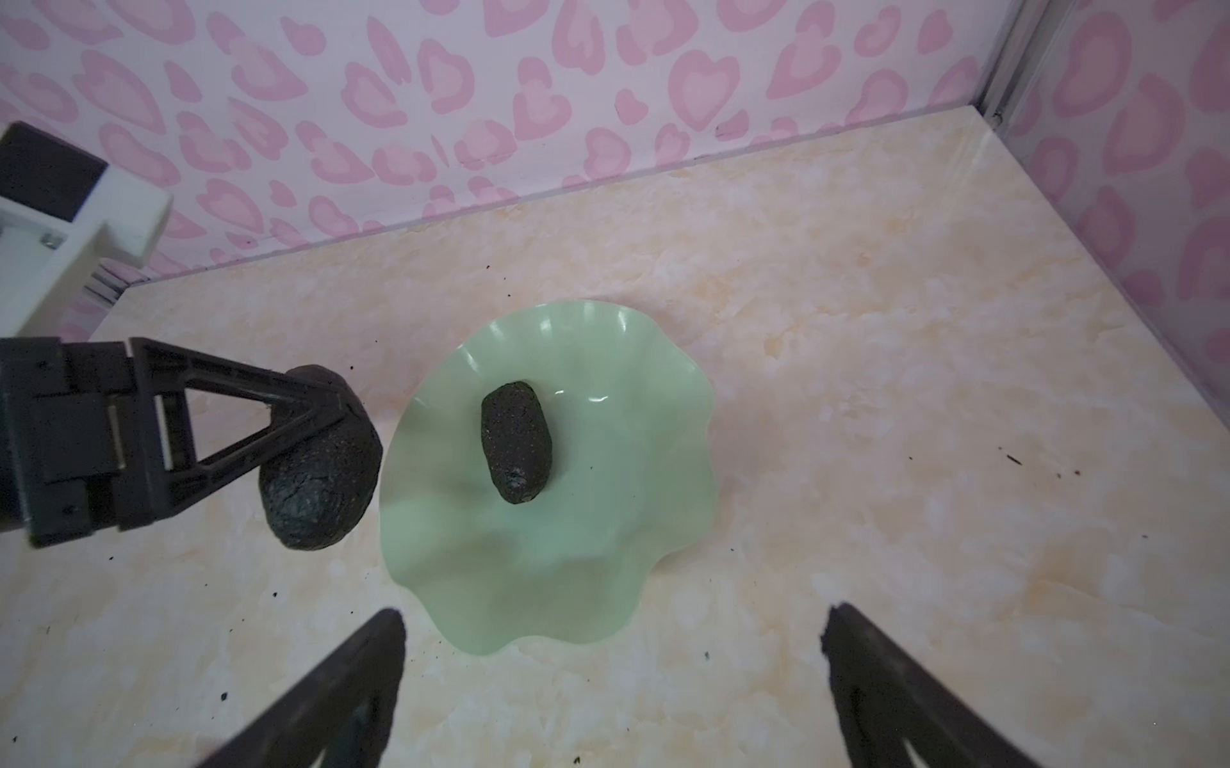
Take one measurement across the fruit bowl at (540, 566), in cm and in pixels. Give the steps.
True size ≈ 21.0 cm
Opposite edges: (421, 602), (679, 349)
Size in the image = √((679 − 421)² + (602 − 349)²) = 361 px
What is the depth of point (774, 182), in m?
0.441
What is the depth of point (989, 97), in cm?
44.0
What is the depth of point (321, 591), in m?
0.330
